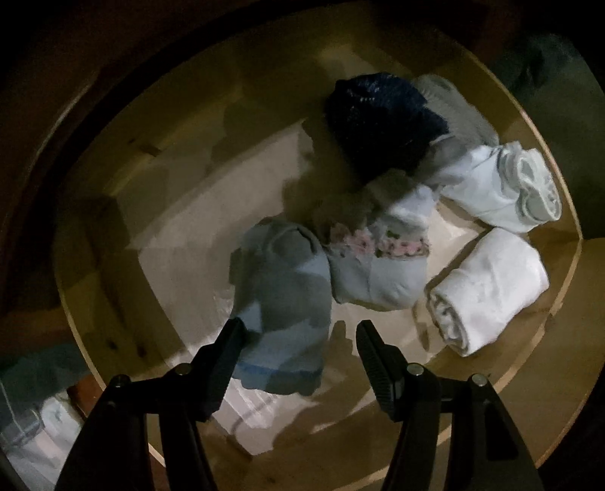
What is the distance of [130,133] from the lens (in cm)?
12.0

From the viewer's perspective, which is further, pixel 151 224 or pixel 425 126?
pixel 151 224

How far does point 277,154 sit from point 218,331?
14.1cm

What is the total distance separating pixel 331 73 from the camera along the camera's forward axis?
16.2 centimetres

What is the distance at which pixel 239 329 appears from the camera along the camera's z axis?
111mm

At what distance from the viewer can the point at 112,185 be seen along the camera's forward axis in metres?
0.151

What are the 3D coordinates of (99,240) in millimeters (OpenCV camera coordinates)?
(-187, -19, 158)

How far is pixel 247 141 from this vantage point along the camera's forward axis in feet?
0.537

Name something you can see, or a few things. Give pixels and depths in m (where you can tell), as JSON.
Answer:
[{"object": "folded light-blue underwear", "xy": [282, 298], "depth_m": 0.117}, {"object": "open wooden drawer", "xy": [95, 302]}, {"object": "pink floral band", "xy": [402, 246]}]

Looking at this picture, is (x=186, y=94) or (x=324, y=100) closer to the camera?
(x=186, y=94)

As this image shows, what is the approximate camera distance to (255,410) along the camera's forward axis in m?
0.159

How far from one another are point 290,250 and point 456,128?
14.8 centimetres

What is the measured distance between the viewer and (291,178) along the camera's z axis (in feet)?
0.531

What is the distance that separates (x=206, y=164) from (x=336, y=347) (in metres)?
0.173

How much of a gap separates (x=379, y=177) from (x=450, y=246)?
81mm

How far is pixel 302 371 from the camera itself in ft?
0.369

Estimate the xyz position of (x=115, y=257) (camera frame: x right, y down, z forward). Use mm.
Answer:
(-166, -3, 163)

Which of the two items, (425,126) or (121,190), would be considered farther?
(121,190)
